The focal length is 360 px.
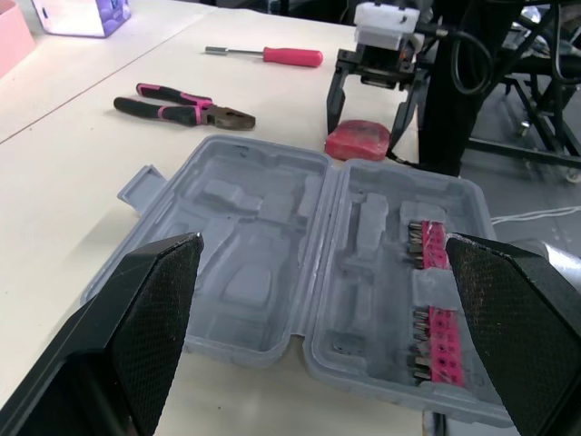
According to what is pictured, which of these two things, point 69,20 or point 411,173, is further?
point 69,20

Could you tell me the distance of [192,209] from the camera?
0.889 ft

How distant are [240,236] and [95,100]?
289 millimetres

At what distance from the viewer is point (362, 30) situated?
32.2 centimetres

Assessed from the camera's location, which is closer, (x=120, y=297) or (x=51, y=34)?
(x=120, y=297)

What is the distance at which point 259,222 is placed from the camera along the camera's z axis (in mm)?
269

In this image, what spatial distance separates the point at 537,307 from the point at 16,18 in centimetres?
65.0

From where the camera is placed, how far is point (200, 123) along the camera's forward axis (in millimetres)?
384

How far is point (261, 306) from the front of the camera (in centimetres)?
21.6

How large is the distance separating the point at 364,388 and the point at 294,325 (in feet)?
0.16

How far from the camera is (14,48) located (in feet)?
1.52

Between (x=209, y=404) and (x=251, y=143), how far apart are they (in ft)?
0.73

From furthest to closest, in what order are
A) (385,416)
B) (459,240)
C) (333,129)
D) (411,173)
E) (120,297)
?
(333,129), (411,173), (385,416), (459,240), (120,297)

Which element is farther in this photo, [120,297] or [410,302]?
[410,302]

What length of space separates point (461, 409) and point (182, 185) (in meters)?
0.24

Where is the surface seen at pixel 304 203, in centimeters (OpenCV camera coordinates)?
(1.1, -1.1, 28.2)

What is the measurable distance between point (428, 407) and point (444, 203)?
180 millimetres

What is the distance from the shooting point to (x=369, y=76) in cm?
35.7

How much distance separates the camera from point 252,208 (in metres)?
0.28

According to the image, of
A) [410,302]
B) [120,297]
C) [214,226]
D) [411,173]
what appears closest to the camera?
[120,297]

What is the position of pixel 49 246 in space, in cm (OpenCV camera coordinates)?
(-17.1, 2.1, 24.8)

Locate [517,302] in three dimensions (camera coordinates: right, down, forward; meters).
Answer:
(0.045, 0.017, 0.070)

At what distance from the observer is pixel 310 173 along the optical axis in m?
0.32
